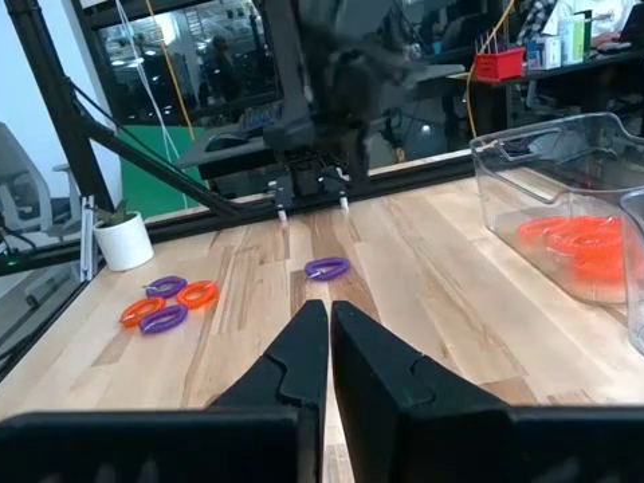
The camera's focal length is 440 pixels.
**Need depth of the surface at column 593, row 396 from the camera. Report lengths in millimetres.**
Approximately 295 millimetres.

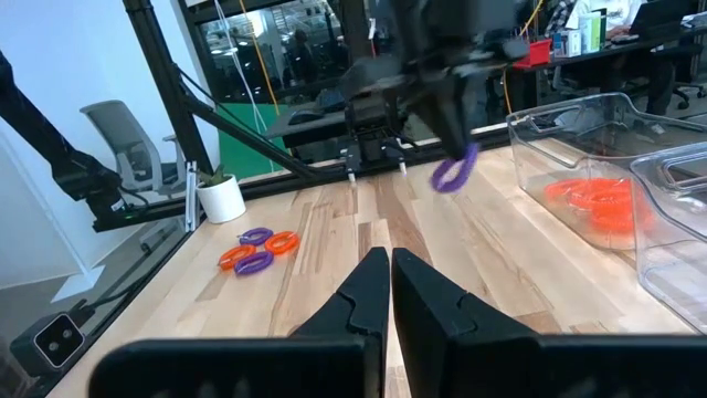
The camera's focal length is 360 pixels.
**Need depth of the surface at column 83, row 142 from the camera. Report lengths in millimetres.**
Approximately 2587 millimetres.

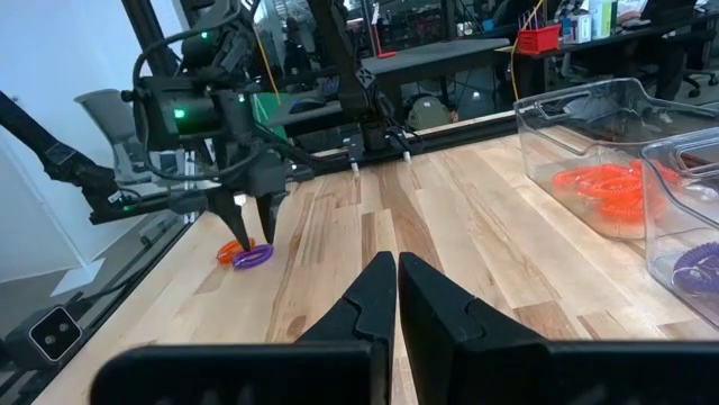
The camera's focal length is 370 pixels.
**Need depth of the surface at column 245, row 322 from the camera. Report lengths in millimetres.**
Approximately 373 millimetres.

